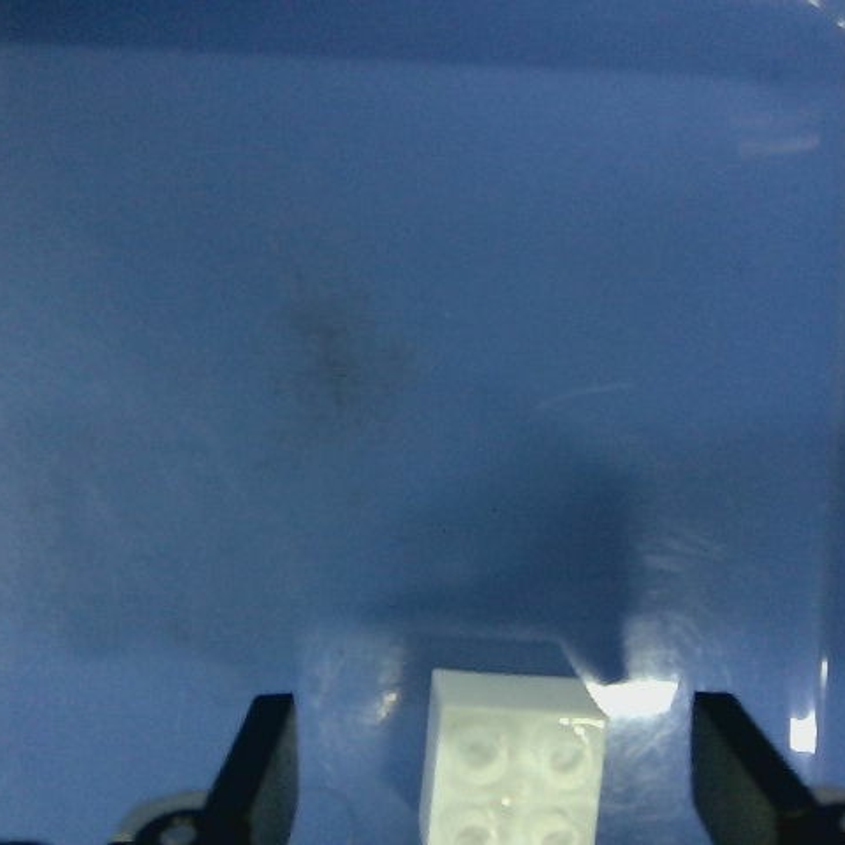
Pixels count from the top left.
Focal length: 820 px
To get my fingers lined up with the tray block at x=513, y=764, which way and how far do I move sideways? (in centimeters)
right by 0.2 cm
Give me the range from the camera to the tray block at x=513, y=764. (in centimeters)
about 15.2 cm
